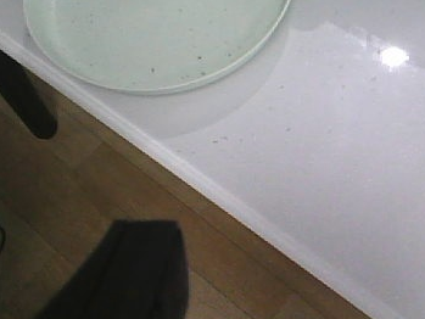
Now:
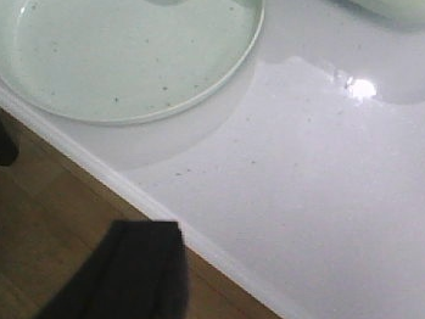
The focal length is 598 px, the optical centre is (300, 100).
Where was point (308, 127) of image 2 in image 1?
[342, 93]
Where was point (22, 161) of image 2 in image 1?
[62, 133]
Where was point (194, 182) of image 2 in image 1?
[230, 148]
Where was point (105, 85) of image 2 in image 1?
[140, 55]
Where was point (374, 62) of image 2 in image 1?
[407, 27]
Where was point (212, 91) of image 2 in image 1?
[245, 59]
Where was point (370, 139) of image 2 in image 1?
[405, 104]
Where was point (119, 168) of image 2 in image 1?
[157, 136]
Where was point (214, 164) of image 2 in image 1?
[250, 131]
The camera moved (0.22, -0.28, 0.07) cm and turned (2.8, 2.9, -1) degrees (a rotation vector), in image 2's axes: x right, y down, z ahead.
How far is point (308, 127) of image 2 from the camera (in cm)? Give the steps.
Same point in image 1: (342, 93)
Lens distortion: small
With the camera's turn undone = (342, 93) rotated by (-2.8, -2.9, 1) degrees = (312, 123)
Disparity in x = 312 - 308 = 4 px, too small to triangulate
Depth by eye ~ 38.7 cm
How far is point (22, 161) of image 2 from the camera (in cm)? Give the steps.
Same point in image 1: (62, 133)
Lens distortion: small
With the camera's turn undone = (62, 133) rotated by (-2.8, -2.9, 1) degrees = (24, 159)
Disparity in x = 24 - 22 = 2 px, too small to triangulate
Depth by eye ~ 123.7 cm
